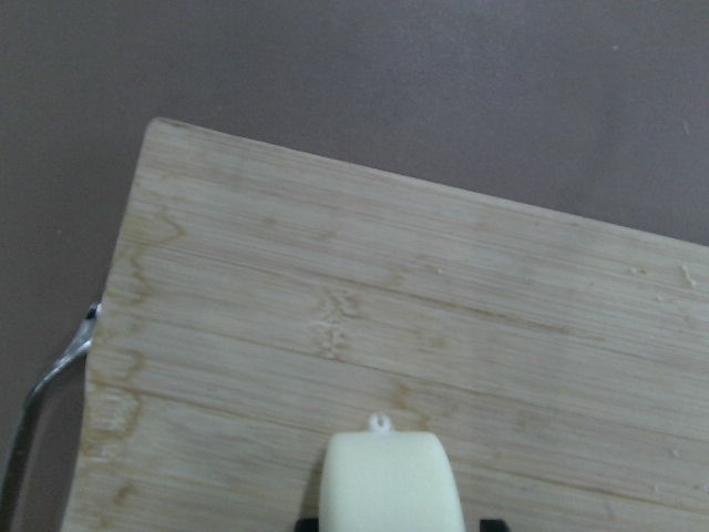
What is the depth value of pixel (193, 129)?
A) 108 millimetres
B) 258 millimetres
C) 167 millimetres
C
i need the depth for pixel (110, 100)
A) 181 millimetres
B) 377 millimetres
A
Say the depth of pixel (514, 259).
A) 168 millimetres
B) 94 millimetres
C) 53 millimetres
A
